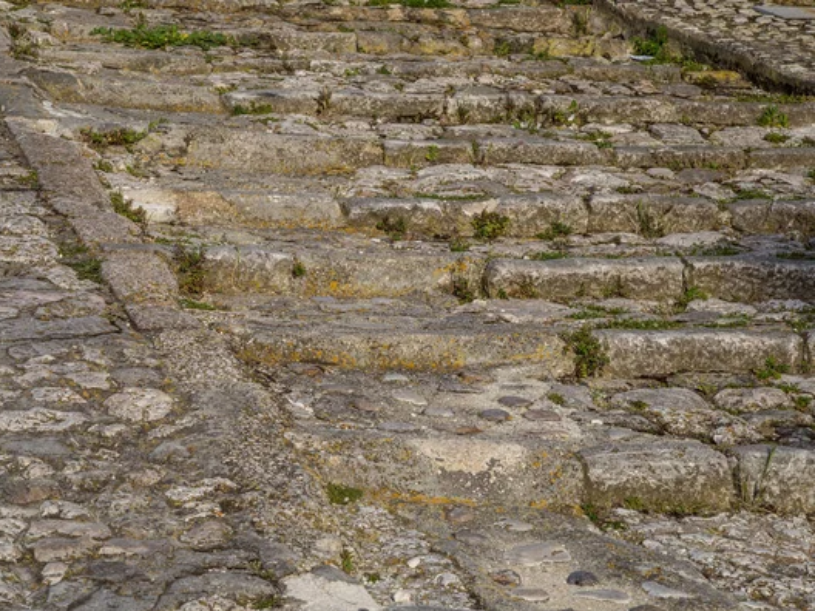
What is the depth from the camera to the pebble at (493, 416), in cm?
463.5
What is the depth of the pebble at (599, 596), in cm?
368.8
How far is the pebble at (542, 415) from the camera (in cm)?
467.2
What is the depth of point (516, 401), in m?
4.766
